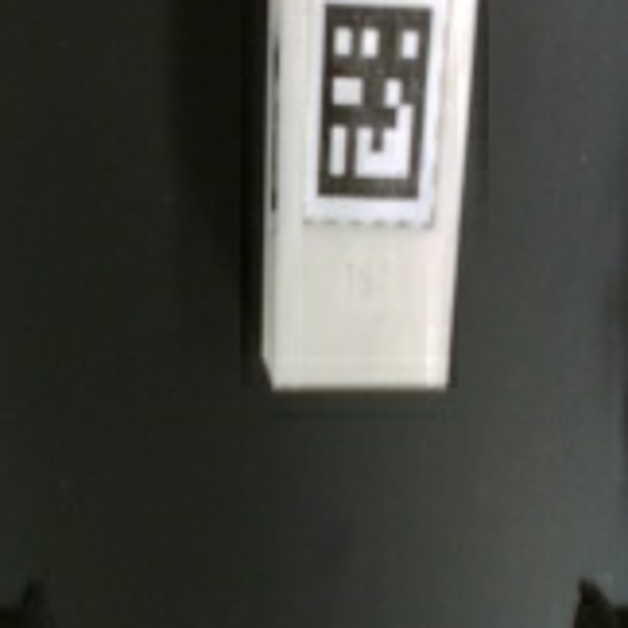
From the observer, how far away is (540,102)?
0.153 meters

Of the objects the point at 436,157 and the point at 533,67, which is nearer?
the point at 436,157

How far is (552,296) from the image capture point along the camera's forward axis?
0.534 feet

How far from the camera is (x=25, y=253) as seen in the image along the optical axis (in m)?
0.144

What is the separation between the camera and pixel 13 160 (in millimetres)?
140

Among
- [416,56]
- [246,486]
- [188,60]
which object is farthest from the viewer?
[246,486]

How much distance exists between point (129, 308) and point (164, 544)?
0.125 ft

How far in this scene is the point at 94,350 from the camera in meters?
0.150

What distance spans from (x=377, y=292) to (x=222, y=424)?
55 millimetres

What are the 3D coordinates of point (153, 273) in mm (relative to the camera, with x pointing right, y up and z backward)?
(-40, 6, -148)

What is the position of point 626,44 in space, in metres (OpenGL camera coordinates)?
(0.075, 0.037, -0.154)

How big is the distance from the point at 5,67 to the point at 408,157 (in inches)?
3.59

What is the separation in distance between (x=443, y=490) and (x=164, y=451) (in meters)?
0.075

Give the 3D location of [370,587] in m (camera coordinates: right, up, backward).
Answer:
(0.016, -0.043, -0.171)

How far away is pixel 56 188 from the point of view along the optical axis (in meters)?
0.142

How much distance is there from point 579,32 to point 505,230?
0.031 metres

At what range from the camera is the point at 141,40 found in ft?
0.456

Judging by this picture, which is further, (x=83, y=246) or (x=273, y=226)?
(x=83, y=246)

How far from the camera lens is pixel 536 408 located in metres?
0.168

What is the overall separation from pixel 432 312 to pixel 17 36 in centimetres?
9.8

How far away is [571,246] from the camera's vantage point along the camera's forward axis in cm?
16.1

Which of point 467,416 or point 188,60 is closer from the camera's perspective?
point 188,60

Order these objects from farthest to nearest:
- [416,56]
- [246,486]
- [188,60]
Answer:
[246,486] > [188,60] > [416,56]
